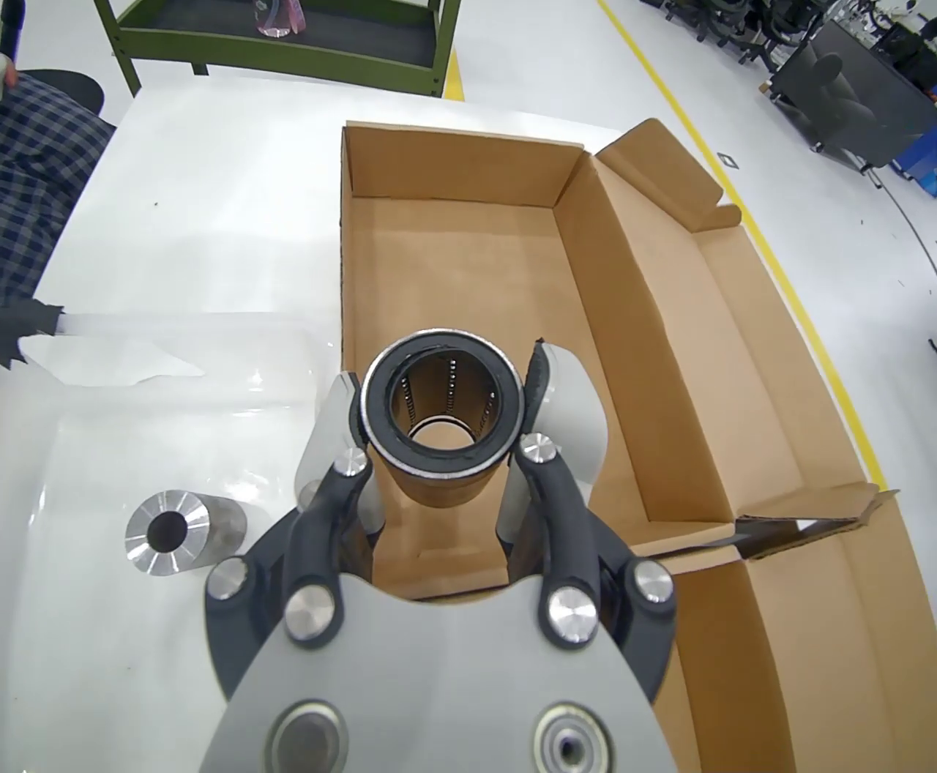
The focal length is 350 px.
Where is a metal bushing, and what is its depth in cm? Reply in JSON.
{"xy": [172, 530], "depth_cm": 15.7}
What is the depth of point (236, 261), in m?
0.27
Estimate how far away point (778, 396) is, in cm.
32.0
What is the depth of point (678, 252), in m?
0.32
